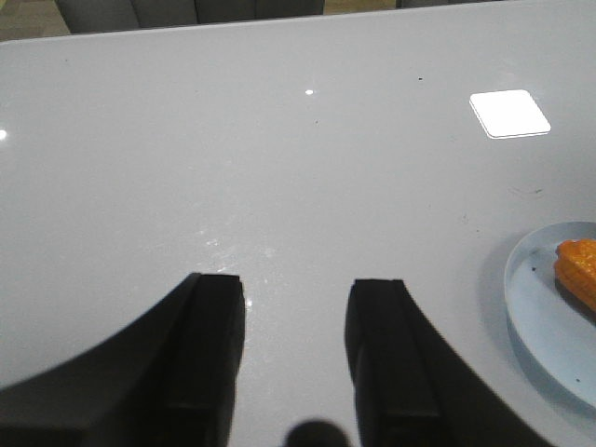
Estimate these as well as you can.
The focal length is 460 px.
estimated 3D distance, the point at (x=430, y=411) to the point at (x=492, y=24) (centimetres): 76.0
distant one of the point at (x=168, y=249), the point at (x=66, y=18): point at (x=66, y=18)
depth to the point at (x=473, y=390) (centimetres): 7.7
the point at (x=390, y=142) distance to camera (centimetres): 54.4
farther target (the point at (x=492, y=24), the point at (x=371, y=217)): point at (x=492, y=24)
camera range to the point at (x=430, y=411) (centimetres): 7.3
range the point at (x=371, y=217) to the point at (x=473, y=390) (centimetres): 39.9
